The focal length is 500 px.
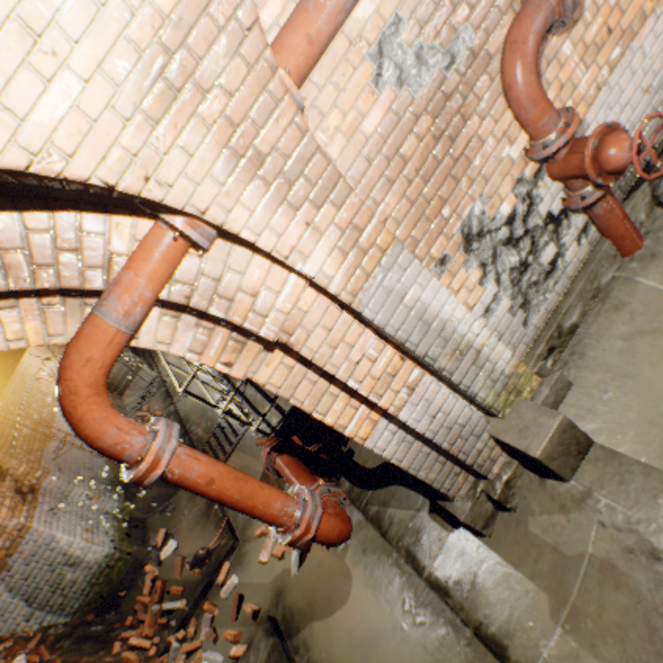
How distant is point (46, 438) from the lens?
10.5 meters

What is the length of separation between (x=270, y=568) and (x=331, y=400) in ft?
13.4

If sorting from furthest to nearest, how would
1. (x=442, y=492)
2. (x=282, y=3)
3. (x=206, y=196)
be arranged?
(x=442, y=492) → (x=282, y=3) → (x=206, y=196)

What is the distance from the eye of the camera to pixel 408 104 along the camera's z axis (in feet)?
10.0

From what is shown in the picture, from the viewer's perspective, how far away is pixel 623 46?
3652 millimetres

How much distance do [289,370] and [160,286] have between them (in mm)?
936

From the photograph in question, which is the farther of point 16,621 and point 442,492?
point 16,621

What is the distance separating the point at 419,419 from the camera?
132 inches

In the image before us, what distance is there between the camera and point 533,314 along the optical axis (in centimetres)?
375

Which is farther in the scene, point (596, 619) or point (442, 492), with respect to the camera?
point (442, 492)

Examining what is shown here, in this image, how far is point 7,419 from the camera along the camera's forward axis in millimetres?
10031

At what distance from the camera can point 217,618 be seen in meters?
6.56

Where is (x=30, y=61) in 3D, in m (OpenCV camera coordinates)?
(-0.95, -0.84, 1.74)

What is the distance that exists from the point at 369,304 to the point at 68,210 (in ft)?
5.09

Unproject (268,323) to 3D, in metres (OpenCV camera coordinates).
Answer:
(-0.34, -0.03, 2.80)

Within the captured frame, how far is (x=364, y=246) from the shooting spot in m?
2.85

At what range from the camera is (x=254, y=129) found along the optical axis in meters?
2.40

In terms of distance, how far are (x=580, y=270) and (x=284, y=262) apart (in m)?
2.47

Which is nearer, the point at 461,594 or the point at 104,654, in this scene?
the point at 461,594

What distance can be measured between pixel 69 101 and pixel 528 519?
372 centimetres

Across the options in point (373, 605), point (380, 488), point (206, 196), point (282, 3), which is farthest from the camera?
point (380, 488)

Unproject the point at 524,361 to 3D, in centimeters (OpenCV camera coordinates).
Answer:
(148, 24, 376)

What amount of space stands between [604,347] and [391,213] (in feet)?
6.37
